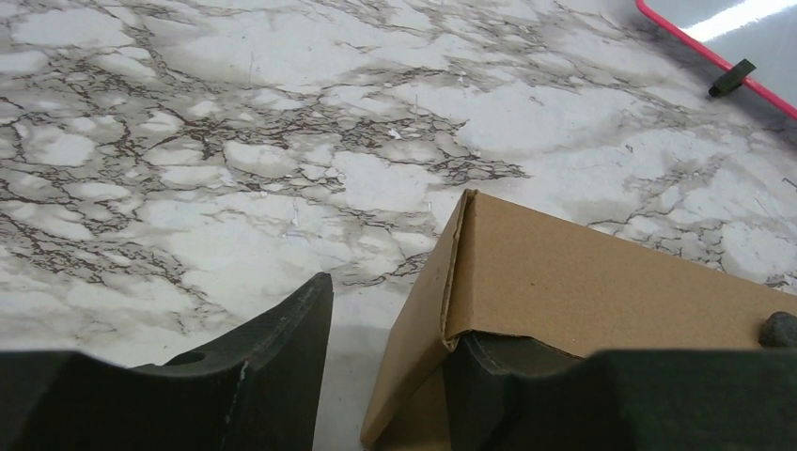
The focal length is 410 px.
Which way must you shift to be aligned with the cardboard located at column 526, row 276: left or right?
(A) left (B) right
B
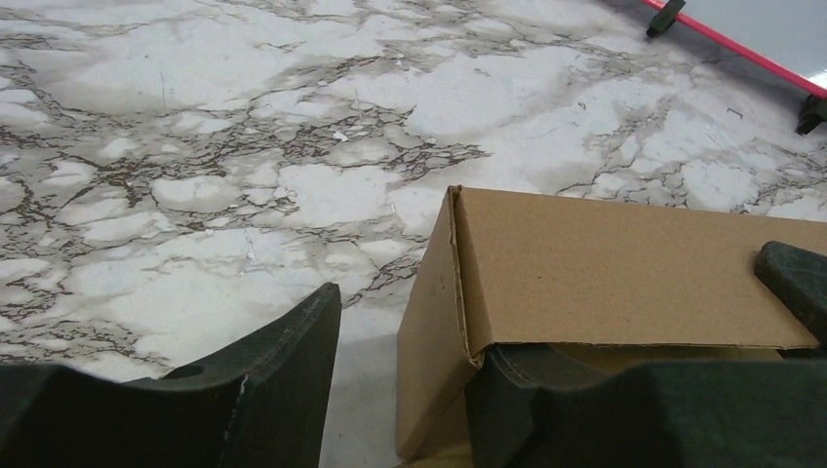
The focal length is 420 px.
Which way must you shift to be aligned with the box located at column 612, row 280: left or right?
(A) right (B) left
A
